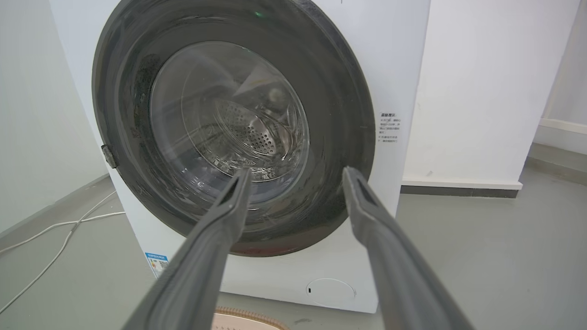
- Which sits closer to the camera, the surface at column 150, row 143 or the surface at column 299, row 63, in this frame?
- The surface at column 299, row 63 is nearer.
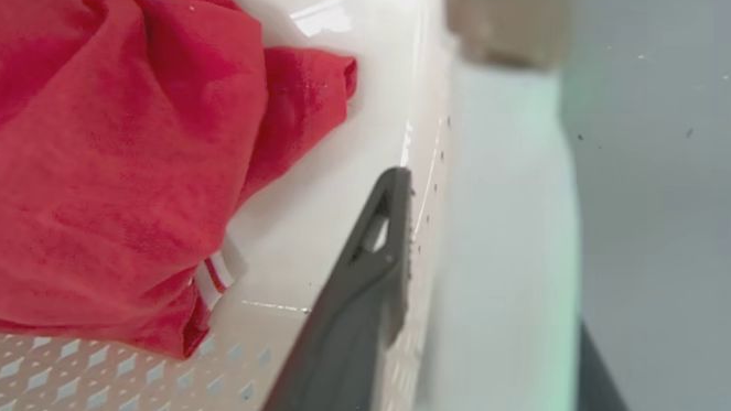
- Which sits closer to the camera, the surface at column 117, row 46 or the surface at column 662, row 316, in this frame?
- The surface at column 117, row 46 is nearer.
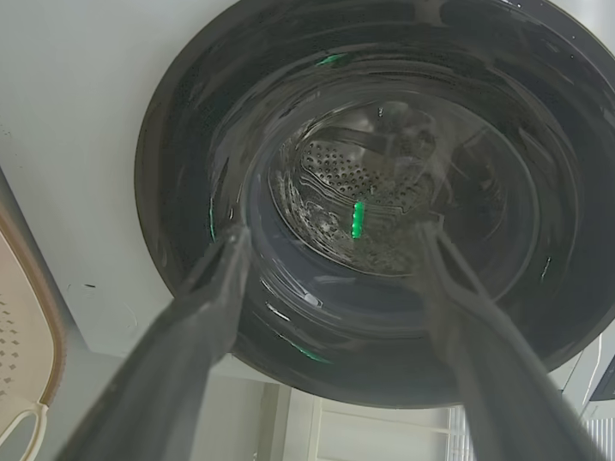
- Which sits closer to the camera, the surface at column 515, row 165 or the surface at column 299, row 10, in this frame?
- The surface at column 299, row 10 is nearer.
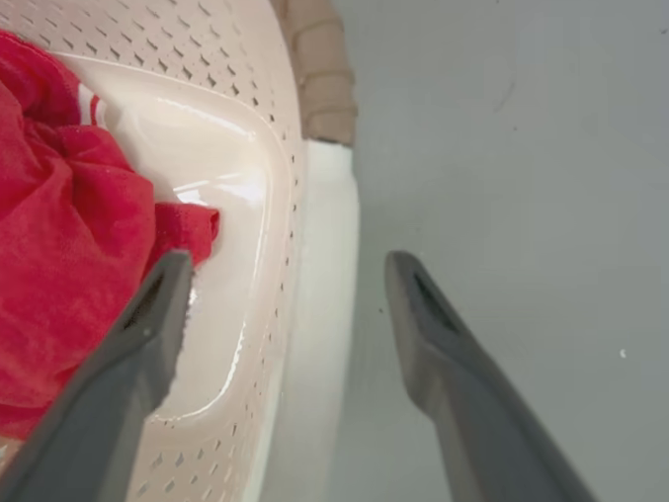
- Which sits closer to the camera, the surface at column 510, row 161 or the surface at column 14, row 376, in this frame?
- The surface at column 14, row 376 is nearer.
